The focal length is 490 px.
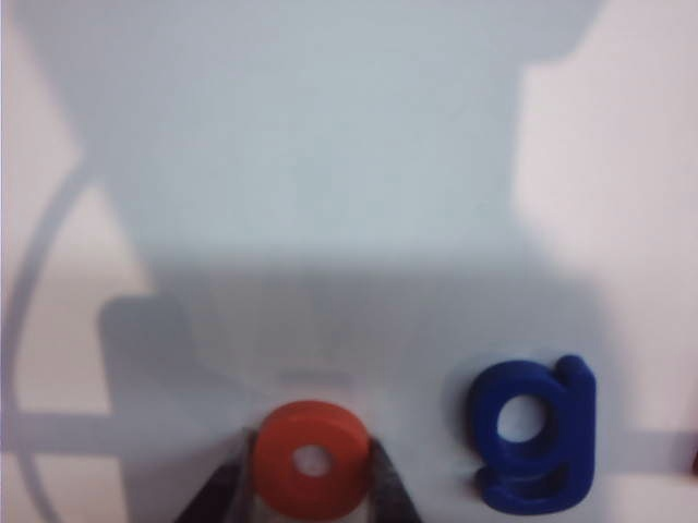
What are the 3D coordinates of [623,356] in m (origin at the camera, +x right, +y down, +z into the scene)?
(0.050, 0.018, 0.093)

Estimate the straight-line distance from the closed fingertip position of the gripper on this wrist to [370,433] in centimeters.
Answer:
1.3

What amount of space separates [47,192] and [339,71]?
0.054 m

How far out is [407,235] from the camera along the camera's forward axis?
87mm

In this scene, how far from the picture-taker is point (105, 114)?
0.269 feet

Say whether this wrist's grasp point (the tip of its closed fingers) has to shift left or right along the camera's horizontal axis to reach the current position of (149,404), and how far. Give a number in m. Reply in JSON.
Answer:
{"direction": "left", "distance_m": 0.032}

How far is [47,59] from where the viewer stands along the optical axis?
0.261 ft

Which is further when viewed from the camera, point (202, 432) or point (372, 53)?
point (202, 432)

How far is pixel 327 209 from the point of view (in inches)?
3.38

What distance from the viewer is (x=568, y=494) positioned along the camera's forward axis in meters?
0.095

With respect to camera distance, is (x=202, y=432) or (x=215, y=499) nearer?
(x=215, y=499)

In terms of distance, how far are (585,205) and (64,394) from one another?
0.340 feet

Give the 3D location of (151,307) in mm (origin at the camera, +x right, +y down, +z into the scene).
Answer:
(-38, 9, 92)

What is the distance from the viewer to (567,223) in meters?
0.085

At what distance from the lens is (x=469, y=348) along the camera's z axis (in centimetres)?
9.3

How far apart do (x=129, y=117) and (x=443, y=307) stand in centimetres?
6.3

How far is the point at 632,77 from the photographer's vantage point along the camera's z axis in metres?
0.078

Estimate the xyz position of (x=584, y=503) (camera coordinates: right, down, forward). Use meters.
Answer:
(0.047, 0.050, 0.103)

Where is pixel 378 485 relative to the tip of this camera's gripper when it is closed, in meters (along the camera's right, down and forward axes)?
(0.013, 0.000, -0.013)

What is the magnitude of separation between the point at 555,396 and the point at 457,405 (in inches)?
0.71

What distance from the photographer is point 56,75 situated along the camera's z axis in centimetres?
8.0

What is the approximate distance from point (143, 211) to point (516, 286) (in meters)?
0.067
